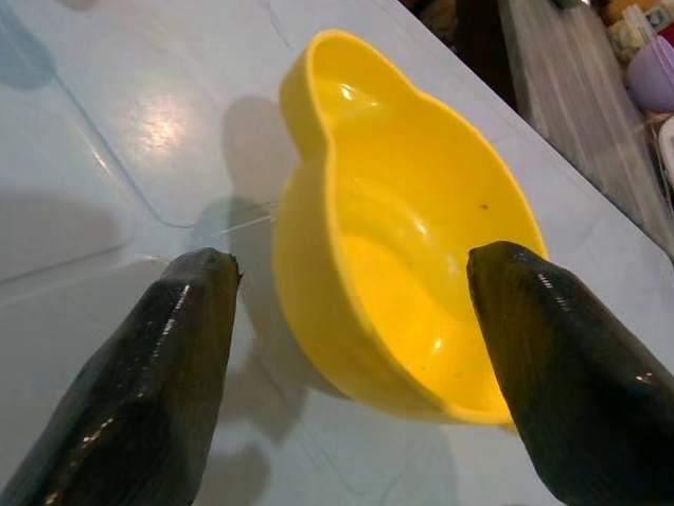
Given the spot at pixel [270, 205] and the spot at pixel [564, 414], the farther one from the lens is the spot at pixel [270, 205].
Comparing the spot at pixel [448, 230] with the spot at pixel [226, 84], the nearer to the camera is the spot at pixel [226, 84].
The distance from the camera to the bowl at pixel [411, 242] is 200 mm.
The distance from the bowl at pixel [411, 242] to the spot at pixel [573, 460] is 140 mm.
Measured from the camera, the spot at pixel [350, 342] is 107 mm away.
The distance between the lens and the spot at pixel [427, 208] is 197 mm.
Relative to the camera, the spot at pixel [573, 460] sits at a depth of 64 mm.
